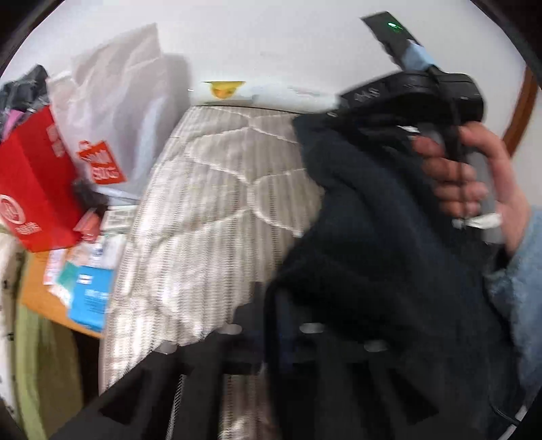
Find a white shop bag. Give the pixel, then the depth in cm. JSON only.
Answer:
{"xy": [118, 111], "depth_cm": 20.1}

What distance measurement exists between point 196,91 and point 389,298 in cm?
36.7

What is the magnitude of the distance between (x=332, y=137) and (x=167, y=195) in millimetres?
176

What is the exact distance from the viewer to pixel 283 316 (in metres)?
0.087

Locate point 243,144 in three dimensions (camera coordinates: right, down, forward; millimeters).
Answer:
(-29, -105, 221)

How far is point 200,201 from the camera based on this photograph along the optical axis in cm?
16.3

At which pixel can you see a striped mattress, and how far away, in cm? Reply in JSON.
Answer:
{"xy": [209, 217], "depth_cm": 15.6}

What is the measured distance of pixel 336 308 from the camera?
0.390 ft

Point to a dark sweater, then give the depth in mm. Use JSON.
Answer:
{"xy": [365, 257], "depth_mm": 132}

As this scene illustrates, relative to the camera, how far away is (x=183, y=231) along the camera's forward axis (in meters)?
0.145

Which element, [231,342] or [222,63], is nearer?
[231,342]

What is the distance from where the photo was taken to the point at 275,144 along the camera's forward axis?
0.752 ft

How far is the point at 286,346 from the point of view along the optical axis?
0.071 metres

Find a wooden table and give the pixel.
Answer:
[37,294]

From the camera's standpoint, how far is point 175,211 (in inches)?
6.08

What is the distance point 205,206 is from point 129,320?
10.4 cm

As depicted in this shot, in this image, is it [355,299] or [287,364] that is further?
[355,299]

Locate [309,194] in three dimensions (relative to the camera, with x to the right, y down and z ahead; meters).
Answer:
(0.037, -0.037, 0.185)

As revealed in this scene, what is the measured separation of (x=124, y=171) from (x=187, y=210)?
0.219m

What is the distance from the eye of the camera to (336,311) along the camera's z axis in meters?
0.119

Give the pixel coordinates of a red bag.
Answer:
(30, 190)

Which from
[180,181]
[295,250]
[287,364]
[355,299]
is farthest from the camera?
[180,181]
